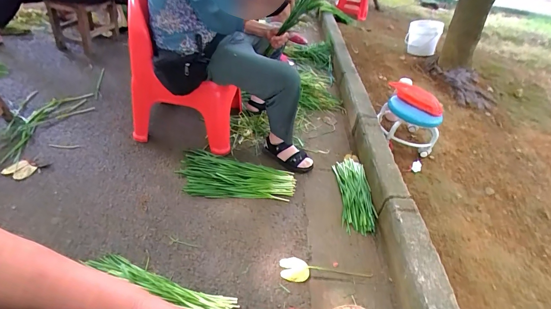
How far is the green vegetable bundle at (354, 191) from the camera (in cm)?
116.7
